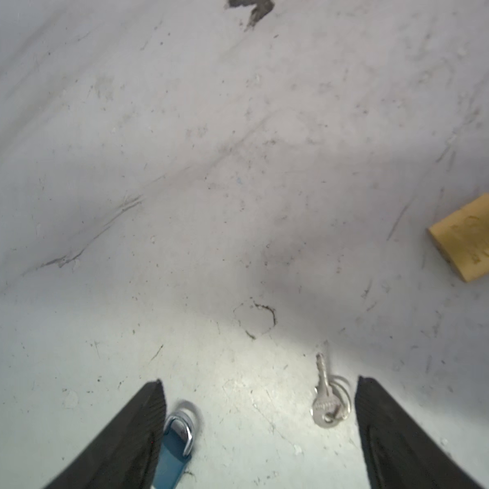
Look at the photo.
- fingers to the small key @ (325, 406) forward along the gripper's axis: 0.022 m
- Euclidean distance to the blue padlock @ (179, 435) from fingertips: 0.103 m
- the brass padlock @ (478, 236) left or right of hand: Right
- camera depth of the brass padlock @ (478, 236): 0.104 m
- sideways alignment to the small key @ (325, 406): Right: 0.035 m
- wrist-cam vertical offset from the tool axis to the brass padlock @ (478, 236): Up: 0.040 m
